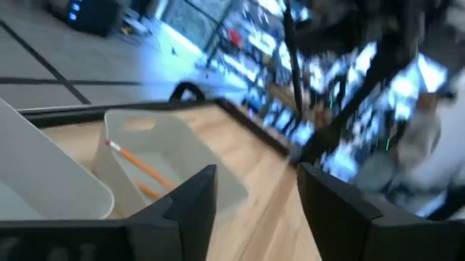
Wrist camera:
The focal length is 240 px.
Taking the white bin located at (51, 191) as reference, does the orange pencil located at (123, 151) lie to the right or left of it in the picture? right
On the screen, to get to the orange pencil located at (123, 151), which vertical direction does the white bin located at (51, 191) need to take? up
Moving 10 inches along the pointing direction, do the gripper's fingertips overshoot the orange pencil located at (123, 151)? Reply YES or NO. YES
